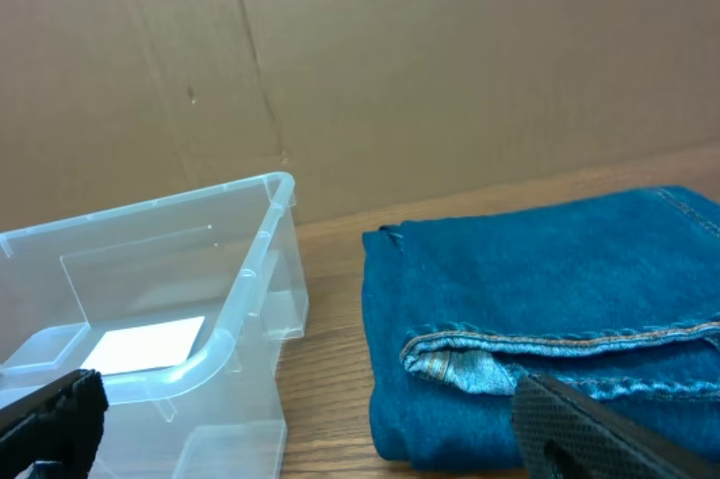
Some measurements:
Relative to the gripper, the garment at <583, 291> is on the right.
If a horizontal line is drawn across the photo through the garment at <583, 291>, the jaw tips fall below it.
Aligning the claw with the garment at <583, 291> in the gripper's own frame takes 0.188 m to the right and 0.089 m down.
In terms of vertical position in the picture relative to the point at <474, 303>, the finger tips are further down.
